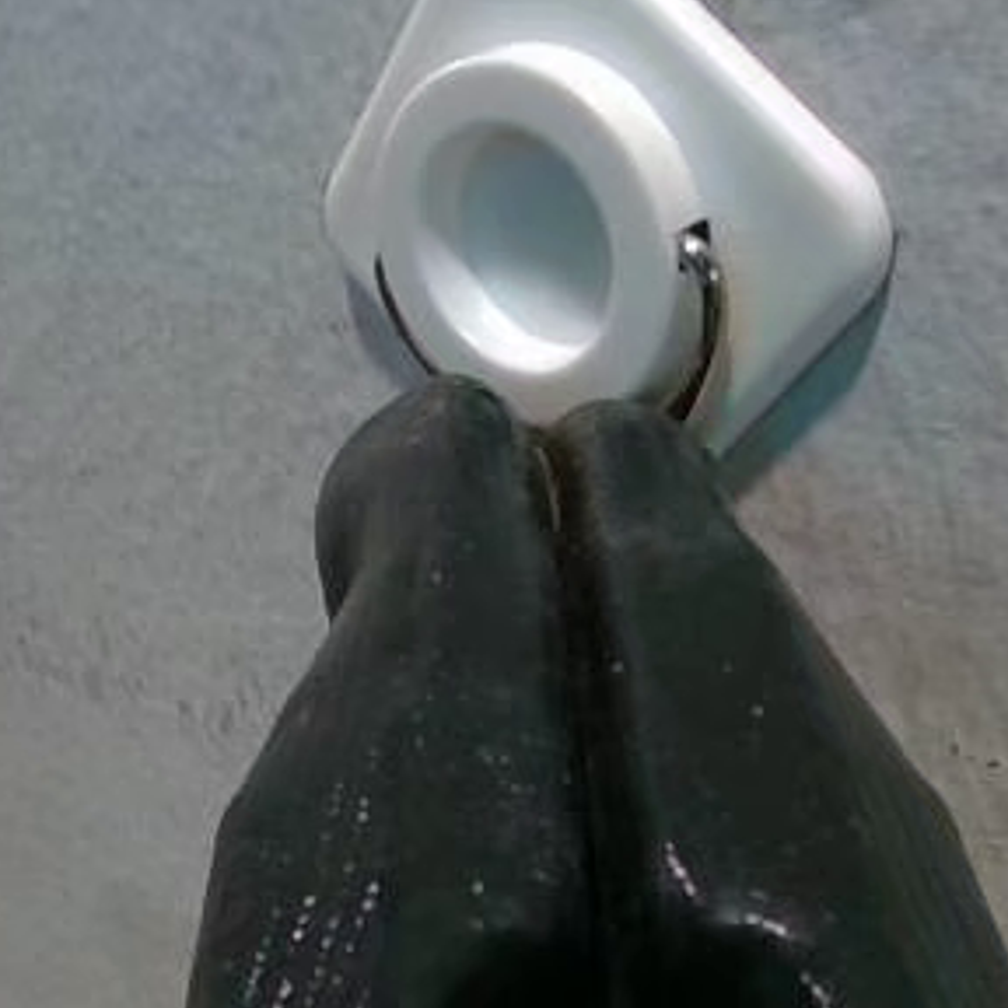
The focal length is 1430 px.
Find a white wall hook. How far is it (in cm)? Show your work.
Pixel: (582, 201)
Endpoints: (404, 29), (779, 391)
Size in the image = sqrt((779 - 404)**2 + (391 - 29)**2) = 521 px
Actual size ~ 4.9 cm
Depth = focal length * actual size / size in the image = 1430 * 4.9 / 521 = 13.4 cm
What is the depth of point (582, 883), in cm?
5.9
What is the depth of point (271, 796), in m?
0.06
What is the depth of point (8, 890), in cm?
30.9
